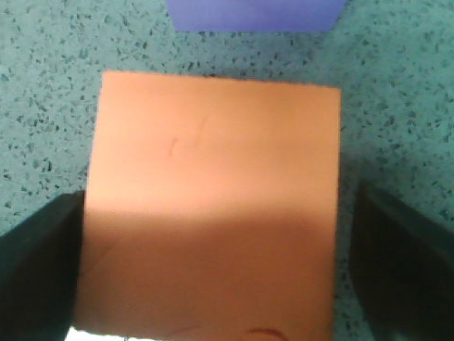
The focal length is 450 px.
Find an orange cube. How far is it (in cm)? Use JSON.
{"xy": [212, 220], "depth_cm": 10.7}
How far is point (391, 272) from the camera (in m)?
0.091
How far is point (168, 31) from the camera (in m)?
0.181
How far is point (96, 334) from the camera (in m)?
0.102
